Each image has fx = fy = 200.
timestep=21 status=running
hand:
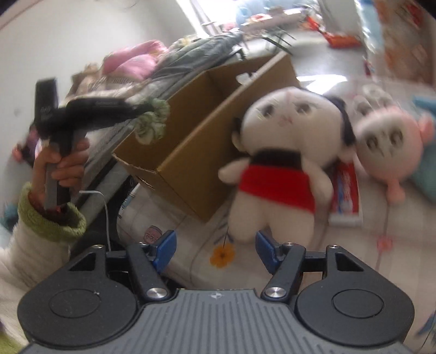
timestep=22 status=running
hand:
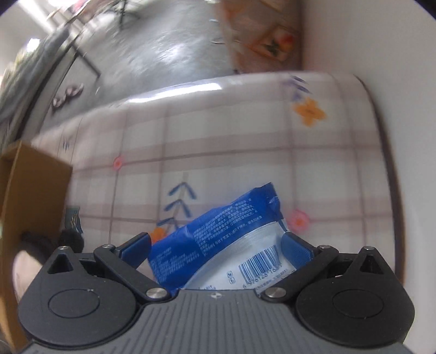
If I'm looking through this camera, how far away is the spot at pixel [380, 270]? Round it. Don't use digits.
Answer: six centimetres
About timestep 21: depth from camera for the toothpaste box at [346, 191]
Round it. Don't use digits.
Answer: twenty-one centimetres
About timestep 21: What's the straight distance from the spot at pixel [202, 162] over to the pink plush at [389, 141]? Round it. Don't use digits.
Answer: twenty-three centimetres
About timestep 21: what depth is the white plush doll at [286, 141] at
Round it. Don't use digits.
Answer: twenty-one centimetres
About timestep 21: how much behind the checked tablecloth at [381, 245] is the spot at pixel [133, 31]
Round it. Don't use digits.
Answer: two hundred three centimetres
